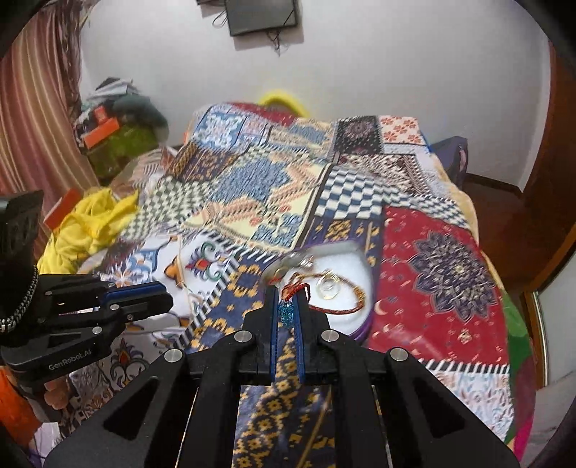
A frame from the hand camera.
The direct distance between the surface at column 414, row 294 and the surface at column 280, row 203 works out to 201 mm.
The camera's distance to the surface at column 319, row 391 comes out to 135 mm.
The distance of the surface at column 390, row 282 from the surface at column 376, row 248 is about 45 mm.
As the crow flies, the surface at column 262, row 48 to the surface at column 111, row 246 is 1292 mm.
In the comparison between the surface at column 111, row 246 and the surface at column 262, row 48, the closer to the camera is the surface at column 111, row 246.
